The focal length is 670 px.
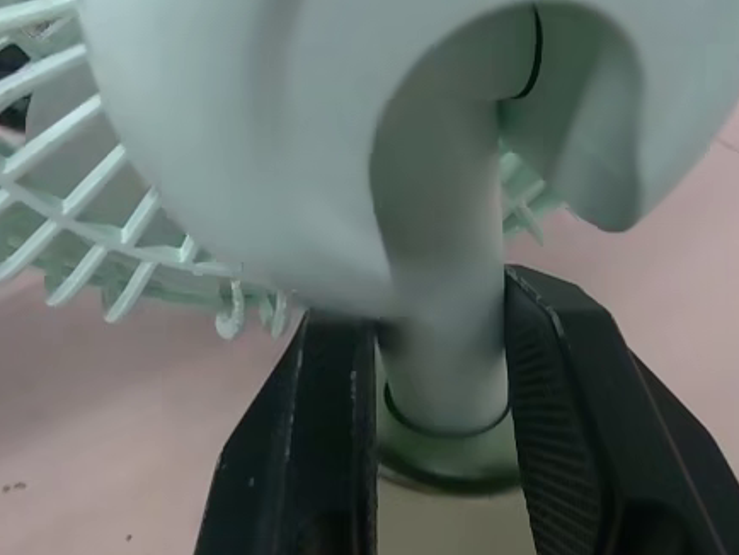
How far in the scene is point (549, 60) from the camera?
0.061 m

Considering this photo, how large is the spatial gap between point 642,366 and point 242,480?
0.041 meters

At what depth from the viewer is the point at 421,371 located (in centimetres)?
9.1

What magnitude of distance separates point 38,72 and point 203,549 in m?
0.052

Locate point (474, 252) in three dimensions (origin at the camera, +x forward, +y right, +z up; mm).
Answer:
(79, 12, 3)

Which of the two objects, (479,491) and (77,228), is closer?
(77,228)

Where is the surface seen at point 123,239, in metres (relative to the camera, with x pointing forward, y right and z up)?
(0.078, -0.028, 0.004)

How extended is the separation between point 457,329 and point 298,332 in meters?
0.021

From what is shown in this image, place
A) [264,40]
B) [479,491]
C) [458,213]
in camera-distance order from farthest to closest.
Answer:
1. [479,491]
2. [458,213]
3. [264,40]

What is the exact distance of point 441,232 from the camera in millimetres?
74

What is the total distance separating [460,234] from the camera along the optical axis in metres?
0.075

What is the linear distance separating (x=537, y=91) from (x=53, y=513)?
0.209 meters

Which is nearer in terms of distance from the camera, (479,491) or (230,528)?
(230,528)

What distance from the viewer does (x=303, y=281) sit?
0.062 metres

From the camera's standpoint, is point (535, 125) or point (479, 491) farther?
point (479, 491)

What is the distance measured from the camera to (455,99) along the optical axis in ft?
0.203

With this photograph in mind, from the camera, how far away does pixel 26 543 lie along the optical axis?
0.679ft

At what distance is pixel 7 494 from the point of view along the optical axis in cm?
22.1

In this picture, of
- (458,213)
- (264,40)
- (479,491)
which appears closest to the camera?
(264,40)

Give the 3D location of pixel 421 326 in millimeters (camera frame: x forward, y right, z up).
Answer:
(84, 6, -6)

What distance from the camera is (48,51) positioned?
7.8cm

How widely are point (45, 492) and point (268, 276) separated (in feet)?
0.641

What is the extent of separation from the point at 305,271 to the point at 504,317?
0.127 ft
